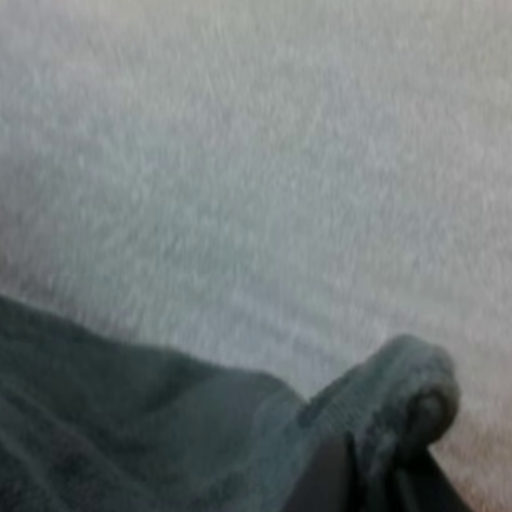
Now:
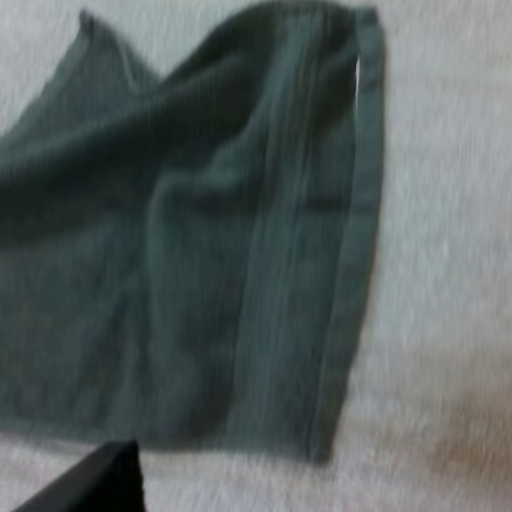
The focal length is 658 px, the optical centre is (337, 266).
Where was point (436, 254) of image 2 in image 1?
[509, 262]
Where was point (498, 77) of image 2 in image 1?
out of view
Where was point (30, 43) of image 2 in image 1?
out of view
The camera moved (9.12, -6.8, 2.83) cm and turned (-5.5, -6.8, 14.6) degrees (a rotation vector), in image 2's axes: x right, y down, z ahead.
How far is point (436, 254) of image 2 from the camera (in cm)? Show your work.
Match in image 1: (509, 262)
Lens distortion: small
Without the rotation = (509, 262) rotated by (5.5, 6.8, -14.6) degrees = (581, 142)
Parallax in x = 581 - 436 = 145 px
Pixels from centre = 581 - 337 = 244 px
Depth = (focal length × move right - pixels from centre × move ahead) / parallax = (658 × 9.12 - 244 × 2.83) / 145 = (6000.96 - 690.52) / 145 = 5310.44 / 145 = 36.6 cm
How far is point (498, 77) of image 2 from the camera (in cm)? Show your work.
Match in image 1: out of view, so can't triangulate
Estimated depth ≈ 39.1 cm
